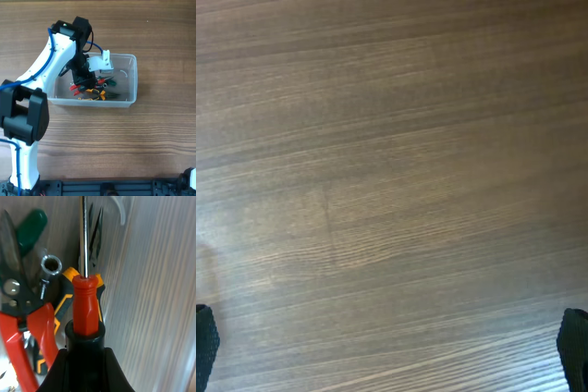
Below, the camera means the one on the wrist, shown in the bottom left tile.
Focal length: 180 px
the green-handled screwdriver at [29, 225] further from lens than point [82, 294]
Yes.
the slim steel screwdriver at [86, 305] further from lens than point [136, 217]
No.
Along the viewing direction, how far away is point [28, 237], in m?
0.138 meters.
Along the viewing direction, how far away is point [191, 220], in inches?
8.3 inches.
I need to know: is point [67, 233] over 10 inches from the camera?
No.
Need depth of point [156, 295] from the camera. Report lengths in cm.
21.1 centimeters.
